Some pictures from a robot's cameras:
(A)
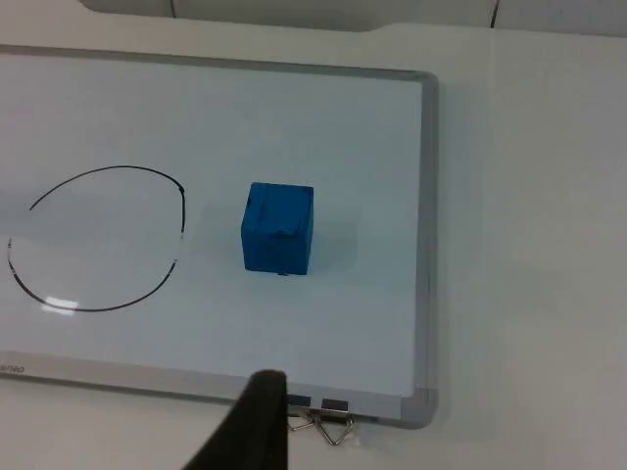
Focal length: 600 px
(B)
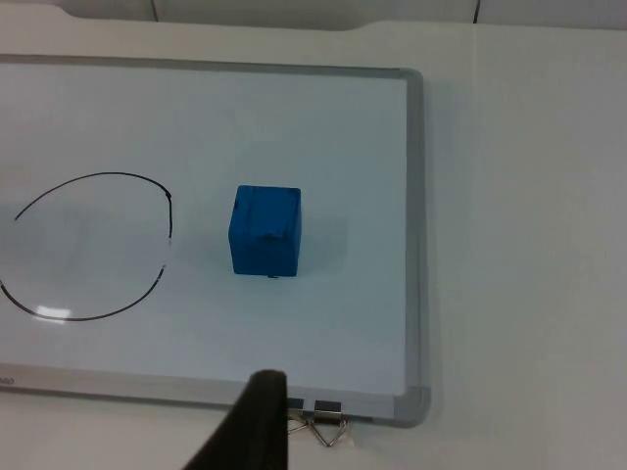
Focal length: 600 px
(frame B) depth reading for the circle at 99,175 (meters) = 0.539
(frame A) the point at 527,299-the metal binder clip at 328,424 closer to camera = metal binder clip at 328,424
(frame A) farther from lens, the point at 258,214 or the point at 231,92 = point at 231,92
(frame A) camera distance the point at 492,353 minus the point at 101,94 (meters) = -0.193
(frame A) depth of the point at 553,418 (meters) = 0.391
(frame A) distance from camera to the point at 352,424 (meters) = 0.389
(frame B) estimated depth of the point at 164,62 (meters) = 0.648
